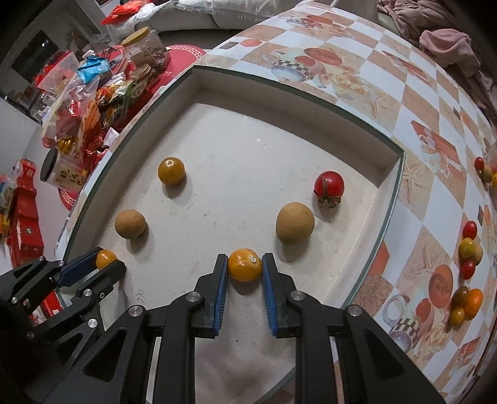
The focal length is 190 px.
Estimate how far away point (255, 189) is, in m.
0.143
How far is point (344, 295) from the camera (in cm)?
9.7
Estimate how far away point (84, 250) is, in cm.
15.0
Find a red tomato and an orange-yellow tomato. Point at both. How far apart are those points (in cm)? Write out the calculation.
Red tomato: pixel (328, 183), depth ≈ 11.7 cm
Orange-yellow tomato: pixel (245, 264), depth ≈ 11.2 cm
Offset in the image plane ≈ 7.5 cm
Depth offset = 11.7 − 11.2 = 0.5 cm
Total distance = √(offset in the image plane² + depth offset²) = √(7.5² + 0.5²) = 7.5 cm
